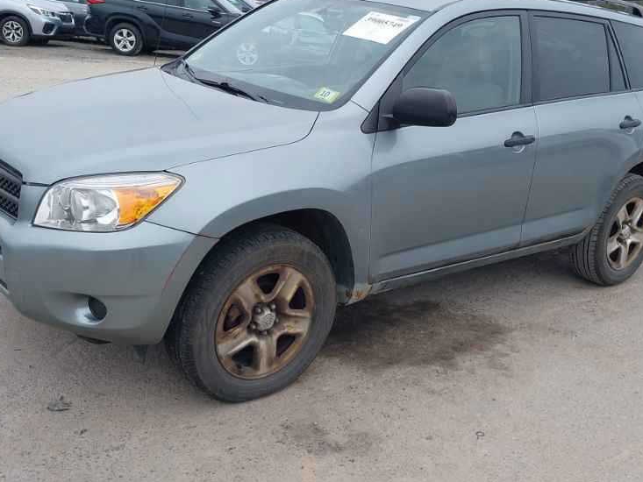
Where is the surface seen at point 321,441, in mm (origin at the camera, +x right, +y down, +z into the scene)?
(1, 812, 3232)

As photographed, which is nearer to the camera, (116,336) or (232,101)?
(116,336)

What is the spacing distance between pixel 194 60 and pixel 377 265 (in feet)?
5.53

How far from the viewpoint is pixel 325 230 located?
11.7 feet

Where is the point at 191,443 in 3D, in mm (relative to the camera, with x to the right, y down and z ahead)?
(-513, 798, 3157)

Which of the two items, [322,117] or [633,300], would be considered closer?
[322,117]

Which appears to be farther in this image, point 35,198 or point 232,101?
point 232,101

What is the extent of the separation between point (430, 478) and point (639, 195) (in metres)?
2.88

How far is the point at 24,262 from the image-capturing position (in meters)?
2.98

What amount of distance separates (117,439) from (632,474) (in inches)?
80.7

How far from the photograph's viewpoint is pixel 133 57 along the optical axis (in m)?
17.4

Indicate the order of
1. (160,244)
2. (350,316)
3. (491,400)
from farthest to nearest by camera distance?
(350,316), (491,400), (160,244)

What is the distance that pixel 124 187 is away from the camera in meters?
2.95

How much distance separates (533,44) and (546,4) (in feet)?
1.11

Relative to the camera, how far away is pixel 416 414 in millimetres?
3476

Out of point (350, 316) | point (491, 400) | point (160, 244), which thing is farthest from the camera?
point (350, 316)

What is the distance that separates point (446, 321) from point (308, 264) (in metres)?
1.38

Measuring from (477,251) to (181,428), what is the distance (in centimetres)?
181

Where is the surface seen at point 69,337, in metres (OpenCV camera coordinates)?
(-1.24, 0.48, 3.92)

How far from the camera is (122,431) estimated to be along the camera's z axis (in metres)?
3.21

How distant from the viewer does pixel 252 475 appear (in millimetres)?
2981

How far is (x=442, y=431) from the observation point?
3.36m

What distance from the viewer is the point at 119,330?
9.97 feet
